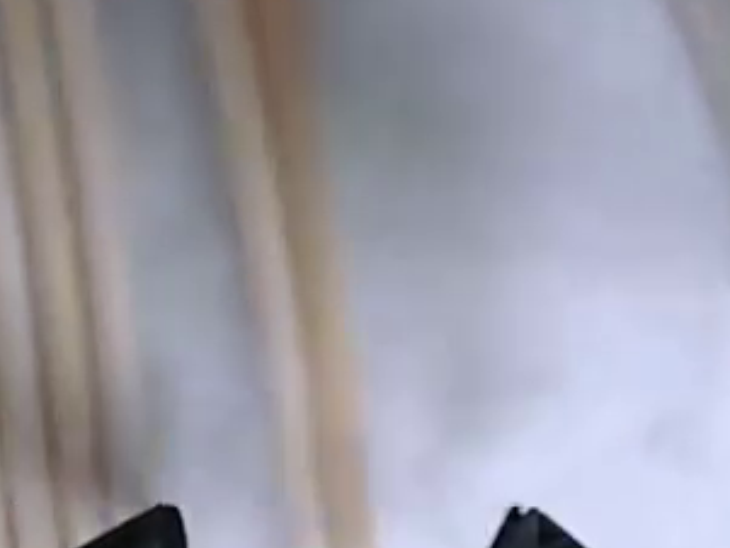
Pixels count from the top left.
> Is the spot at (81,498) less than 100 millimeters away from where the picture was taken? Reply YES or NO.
NO
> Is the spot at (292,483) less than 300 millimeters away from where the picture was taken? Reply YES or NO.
YES
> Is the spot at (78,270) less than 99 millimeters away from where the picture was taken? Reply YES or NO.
NO
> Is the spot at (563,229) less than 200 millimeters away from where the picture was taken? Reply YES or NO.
YES
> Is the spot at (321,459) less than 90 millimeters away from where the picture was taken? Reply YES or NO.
NO
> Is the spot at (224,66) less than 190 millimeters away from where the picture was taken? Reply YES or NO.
YES
